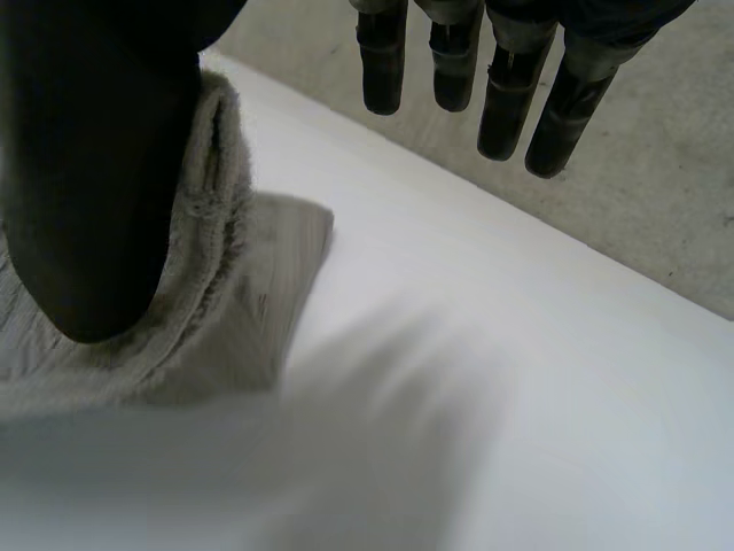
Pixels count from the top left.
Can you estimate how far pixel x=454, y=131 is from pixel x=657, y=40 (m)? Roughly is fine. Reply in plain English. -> Straight-line distance, pixel x=657, y=40 to pixel x=454, y=131: 0.27 m.
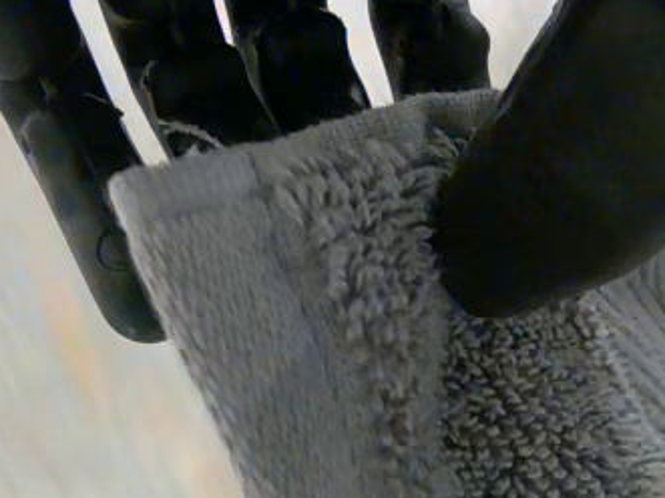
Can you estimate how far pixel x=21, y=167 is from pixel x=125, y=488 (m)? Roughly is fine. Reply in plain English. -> Straight-line distance, pixel x=125, y=488 to pixel x=21, y=167: 0.23 m.
